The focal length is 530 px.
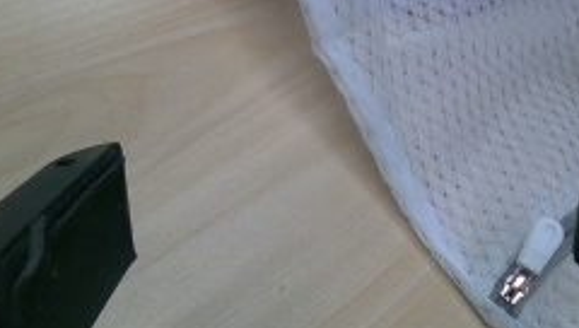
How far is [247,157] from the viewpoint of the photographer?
186mm

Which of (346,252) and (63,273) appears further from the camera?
(346,252)

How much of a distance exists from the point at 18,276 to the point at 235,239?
4.24 inches

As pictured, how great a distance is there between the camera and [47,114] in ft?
0.589

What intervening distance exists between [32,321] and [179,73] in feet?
0.461

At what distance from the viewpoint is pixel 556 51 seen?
0.229 m

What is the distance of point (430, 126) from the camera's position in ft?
0.660

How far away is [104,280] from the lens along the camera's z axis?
0.298ft

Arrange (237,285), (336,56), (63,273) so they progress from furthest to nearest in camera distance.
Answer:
(336,56) > (237,285) > (63,273)

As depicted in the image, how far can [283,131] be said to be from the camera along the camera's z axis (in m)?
0.194

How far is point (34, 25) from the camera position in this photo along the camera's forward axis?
195 mm

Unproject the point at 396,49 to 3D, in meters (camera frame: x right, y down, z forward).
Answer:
(0.043, -0.046, 0.208)

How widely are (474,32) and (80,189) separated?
0.618 feet

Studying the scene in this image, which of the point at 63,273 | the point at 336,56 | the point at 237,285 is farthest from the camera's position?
the point at 336,56

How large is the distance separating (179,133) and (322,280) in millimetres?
70

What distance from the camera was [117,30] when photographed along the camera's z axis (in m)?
0.201

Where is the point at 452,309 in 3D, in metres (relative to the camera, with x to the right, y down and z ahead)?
(0.054, 0.048, 0.174)

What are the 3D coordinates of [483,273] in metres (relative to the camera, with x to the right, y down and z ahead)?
(0.067, 0.038, 0.180)

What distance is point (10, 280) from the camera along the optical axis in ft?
0.211

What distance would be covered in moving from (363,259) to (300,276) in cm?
2.2

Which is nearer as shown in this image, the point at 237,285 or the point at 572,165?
the point at 237,285

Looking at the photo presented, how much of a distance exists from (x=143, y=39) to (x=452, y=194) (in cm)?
13.2

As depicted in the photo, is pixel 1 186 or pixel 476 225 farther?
pixel 476 225
